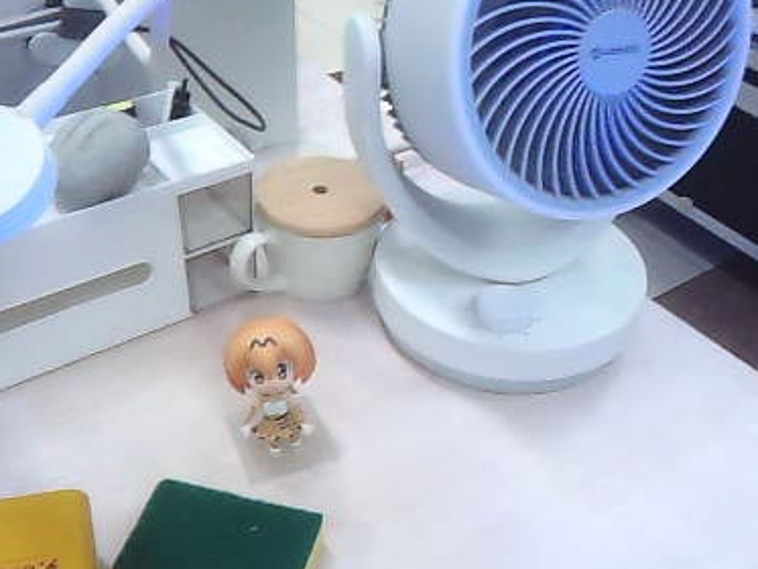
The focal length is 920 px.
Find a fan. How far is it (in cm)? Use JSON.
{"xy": [561, 39], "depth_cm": 51.4}
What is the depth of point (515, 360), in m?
0.640
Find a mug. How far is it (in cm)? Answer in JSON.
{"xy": [307, 253], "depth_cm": 69.0}
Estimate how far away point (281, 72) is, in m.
0.869
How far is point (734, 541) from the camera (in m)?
0.583
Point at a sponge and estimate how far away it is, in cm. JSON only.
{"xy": [226, 557], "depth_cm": 52.1}
